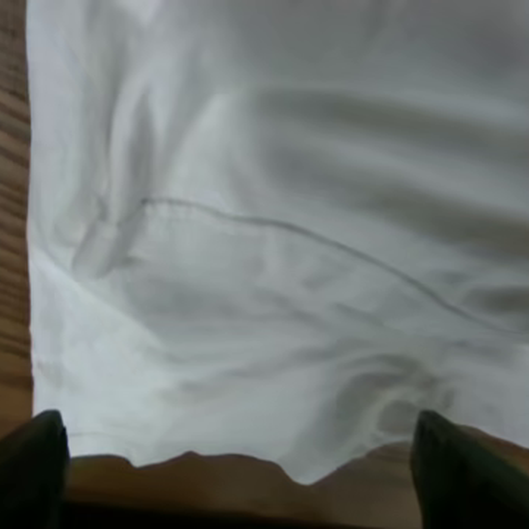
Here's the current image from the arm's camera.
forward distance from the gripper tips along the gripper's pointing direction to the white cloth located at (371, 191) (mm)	73
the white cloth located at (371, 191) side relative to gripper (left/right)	right
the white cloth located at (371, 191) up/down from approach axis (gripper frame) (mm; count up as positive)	28
